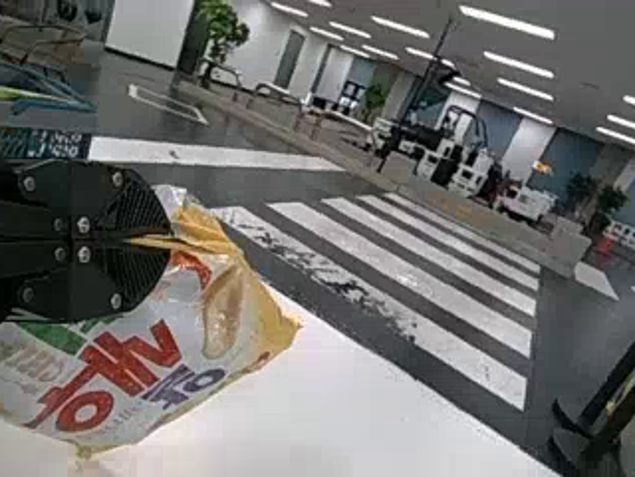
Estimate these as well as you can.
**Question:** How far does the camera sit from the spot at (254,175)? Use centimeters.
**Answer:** 434

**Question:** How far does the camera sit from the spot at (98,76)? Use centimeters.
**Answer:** 614

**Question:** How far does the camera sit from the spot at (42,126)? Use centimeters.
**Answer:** 57

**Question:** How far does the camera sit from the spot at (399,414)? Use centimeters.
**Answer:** 51

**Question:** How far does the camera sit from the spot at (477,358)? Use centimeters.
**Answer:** 253

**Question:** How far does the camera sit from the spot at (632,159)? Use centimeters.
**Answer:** 1082

